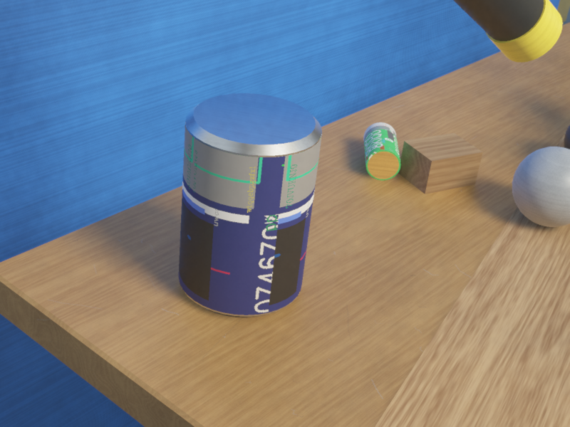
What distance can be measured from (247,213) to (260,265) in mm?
35

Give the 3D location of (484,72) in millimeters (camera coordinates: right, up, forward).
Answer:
(204, 144, 879)

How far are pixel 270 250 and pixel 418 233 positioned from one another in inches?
6.28

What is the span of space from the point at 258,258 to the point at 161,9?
31.1cm

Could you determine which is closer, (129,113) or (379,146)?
(379,146)

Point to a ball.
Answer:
[544, 186]

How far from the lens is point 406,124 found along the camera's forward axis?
74.6 centimetres

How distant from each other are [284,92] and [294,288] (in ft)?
1.351

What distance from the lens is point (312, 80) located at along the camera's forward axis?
2.955 ft

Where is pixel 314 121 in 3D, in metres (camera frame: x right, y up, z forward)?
(0.016, 0.050, 0.465)

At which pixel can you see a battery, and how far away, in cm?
[381, 151], 63.9 cm

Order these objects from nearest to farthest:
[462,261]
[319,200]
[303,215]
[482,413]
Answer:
[482,413], [303,215], [462,261], [319,200]

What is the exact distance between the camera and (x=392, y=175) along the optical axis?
64.9 centimetres

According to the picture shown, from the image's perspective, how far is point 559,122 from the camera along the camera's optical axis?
30.96 inches

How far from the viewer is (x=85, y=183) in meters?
0.709

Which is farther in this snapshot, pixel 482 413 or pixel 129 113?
pixel 129 113

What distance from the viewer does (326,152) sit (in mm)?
684

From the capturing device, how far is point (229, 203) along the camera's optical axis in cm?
44.7

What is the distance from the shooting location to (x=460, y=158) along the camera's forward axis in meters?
0.639
